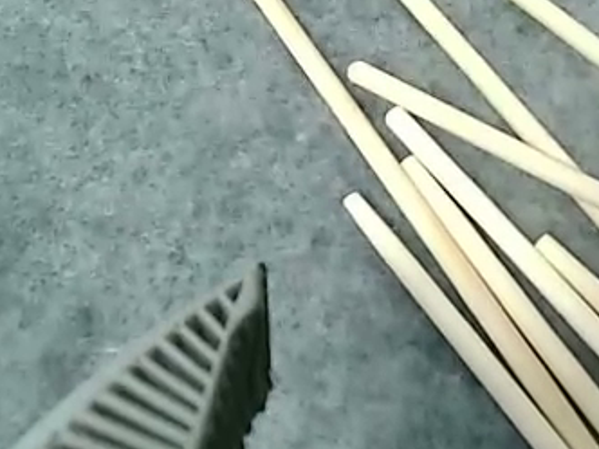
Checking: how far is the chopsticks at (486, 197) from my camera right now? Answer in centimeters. 17.8
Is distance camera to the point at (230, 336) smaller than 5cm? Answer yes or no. No.
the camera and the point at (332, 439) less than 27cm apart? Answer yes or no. Yes.
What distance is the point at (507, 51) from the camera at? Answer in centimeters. 19.1
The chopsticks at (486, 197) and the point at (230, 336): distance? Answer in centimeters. 8.9
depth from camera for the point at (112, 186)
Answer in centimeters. 19.2
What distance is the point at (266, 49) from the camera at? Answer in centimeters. 19.8
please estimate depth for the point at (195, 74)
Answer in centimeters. 19.8
